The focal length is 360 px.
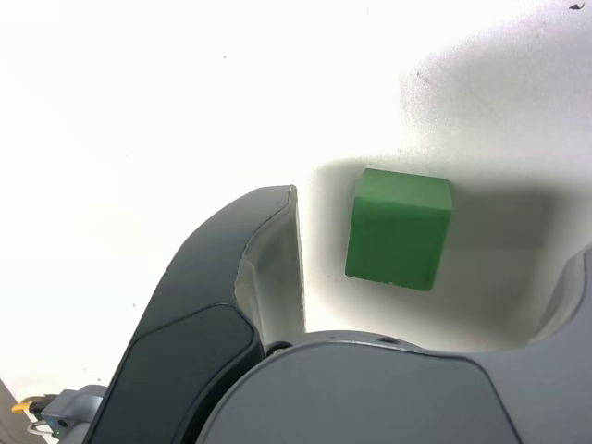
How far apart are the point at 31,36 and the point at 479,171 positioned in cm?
26.0

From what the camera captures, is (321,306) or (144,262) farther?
(144,262)

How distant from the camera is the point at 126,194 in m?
0.241

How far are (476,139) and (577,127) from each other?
0.038 metres

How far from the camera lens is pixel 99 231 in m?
0.265

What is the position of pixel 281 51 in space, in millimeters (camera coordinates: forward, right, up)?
(172, -6, 82)

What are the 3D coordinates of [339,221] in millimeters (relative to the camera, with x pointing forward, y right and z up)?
(202, 26, 1)

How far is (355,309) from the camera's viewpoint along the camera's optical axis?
0.224 m

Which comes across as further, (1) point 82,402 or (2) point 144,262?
(1) point 82,402

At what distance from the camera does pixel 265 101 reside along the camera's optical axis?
0.607 feet

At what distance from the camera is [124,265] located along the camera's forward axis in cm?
27.2

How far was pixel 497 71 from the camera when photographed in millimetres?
149

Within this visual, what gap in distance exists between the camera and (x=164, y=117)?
20.7 centimetres

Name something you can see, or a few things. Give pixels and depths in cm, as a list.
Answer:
- green cube [398, 228]: 15.1 cm

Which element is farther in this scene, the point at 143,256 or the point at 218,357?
the point at 143,256

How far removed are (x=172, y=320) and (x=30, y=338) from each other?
0.389 metres

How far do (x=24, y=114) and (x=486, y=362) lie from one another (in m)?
0.293

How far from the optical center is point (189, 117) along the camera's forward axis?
0.202 metres
